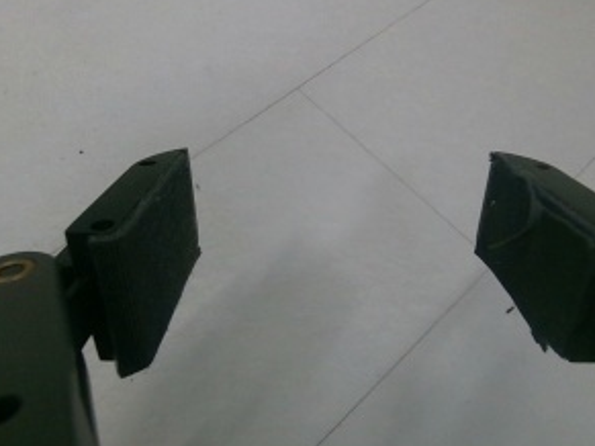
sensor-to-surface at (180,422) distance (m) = 0.119
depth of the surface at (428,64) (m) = 0.176
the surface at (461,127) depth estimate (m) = 0.163
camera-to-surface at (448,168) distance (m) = 0.155
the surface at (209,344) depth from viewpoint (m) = 0.128
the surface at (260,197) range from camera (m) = 0.149
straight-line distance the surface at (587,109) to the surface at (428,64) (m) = 0.064
